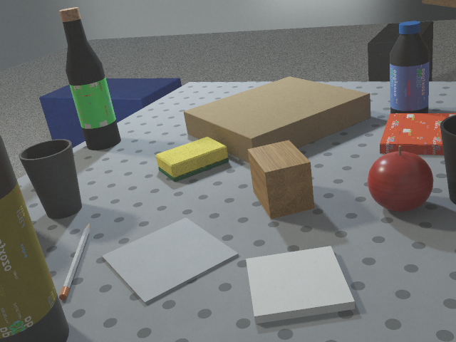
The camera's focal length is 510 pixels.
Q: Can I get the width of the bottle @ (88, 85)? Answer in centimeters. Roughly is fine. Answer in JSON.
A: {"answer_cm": 6}
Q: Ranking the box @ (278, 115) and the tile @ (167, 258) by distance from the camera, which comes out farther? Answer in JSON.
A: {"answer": "box"}
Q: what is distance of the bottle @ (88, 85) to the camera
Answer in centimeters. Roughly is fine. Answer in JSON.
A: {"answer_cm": 83}
